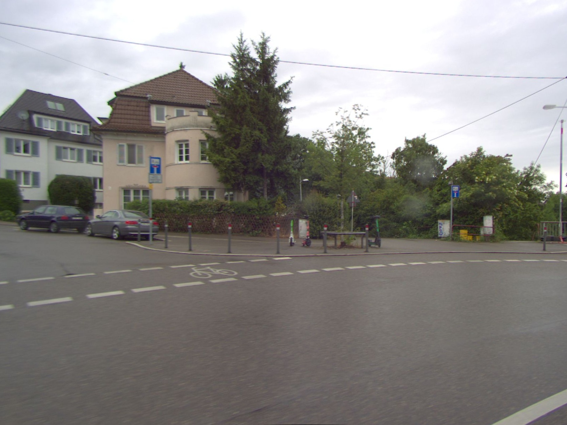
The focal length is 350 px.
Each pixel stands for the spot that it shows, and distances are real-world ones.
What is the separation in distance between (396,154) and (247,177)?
64.4 ft

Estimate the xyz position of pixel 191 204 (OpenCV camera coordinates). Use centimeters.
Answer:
(-551, -43, 2149)

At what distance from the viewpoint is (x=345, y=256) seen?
10.2m

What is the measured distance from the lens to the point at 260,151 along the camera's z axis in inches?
887

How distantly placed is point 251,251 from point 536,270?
25.5ft

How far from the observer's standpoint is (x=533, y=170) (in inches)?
1469

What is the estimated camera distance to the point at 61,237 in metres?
14.9

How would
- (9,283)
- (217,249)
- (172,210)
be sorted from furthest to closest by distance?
(172,210) > (217,249) > (9,283)

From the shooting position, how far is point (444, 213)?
22.5 meters

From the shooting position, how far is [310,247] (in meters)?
12.5

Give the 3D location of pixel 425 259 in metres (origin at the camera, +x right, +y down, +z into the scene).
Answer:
(4.16, 1.31, 9.94)

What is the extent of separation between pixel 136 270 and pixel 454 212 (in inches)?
748

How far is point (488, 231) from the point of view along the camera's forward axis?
1839 centimetres

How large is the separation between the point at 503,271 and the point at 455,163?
15333 mm

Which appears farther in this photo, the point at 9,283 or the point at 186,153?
the point at 186,153

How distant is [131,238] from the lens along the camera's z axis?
15.4 metres

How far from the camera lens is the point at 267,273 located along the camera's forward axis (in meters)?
7.56

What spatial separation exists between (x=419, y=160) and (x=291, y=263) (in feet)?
89.4

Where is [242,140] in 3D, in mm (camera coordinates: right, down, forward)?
(-2447, -4145, 21233)

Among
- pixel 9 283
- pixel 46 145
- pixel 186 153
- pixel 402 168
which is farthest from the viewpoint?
pixel 46 145

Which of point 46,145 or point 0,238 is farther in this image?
point 46,145

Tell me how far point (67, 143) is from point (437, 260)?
40.4 metres

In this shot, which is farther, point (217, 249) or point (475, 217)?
point (475, 217)
